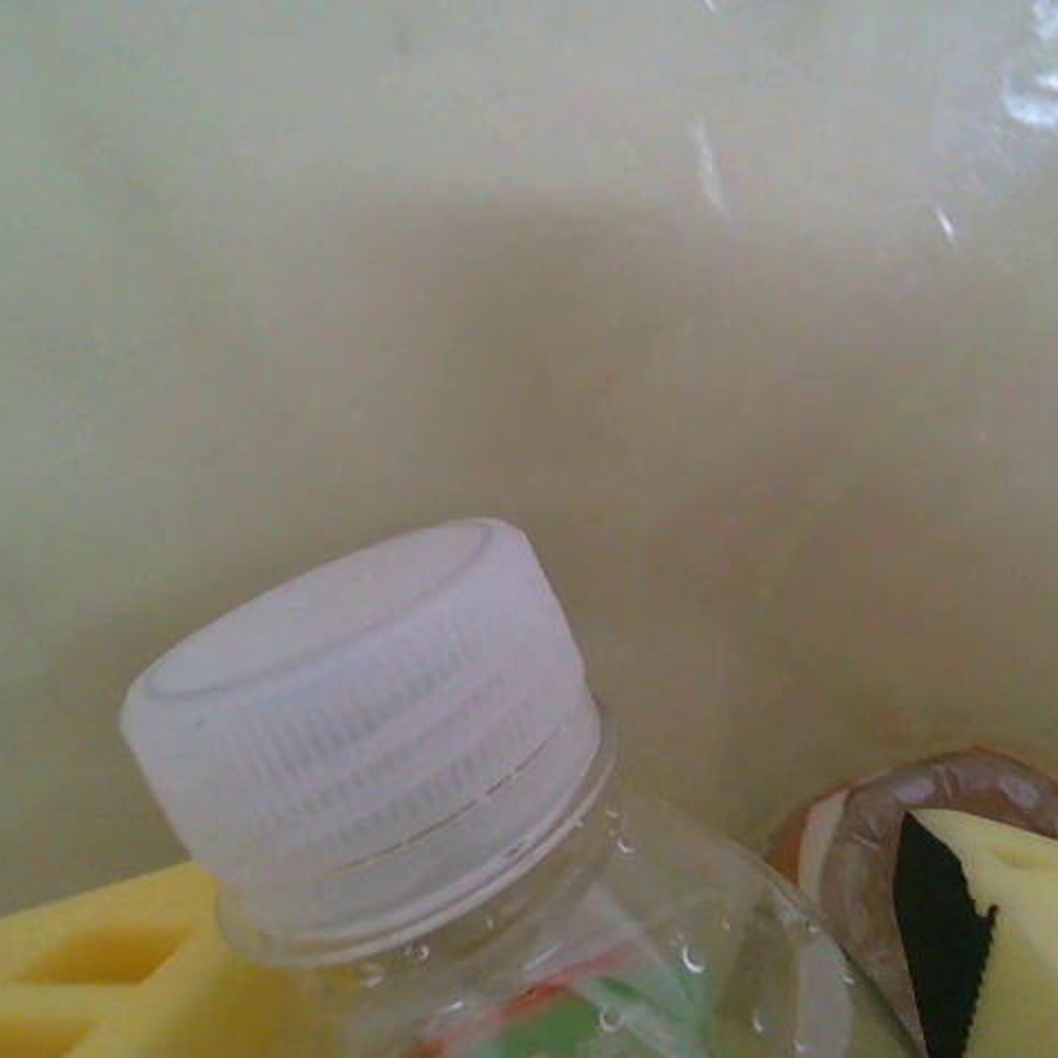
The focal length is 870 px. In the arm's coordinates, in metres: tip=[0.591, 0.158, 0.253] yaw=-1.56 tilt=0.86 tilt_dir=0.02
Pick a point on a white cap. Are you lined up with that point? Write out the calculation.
White cap: at (366, 748)
Going straight down, the gripper lands at: (624, 851)
Error right in the image ~ -0.018 m
Error up in the image ~ 0.006 m
Image right, in the arm's axes = (cos(yaw), sin(yaw)) = (cos(-1.56), sin(-1.56)) = (0.011, -1.000)
Image up, in the arm's axes = (-sin(yaw), cos(yaw)) = (1.000, 0.011)
Move = error right * image right + error up * image up = -0.018 * (0.011, -1.000) + 0.006 * (1.000, 0.011) = (0.006, 0.018) m
New position = tip + move = (0.591, 0.158) + (0.006, 0.018) = (0.597, 0.176) m
Length of the move = sqrt(0.006**2 + 0.018**2) = 0.019 m
Lined up (within 0.02 m)? 0.019 < 0.02, so yes
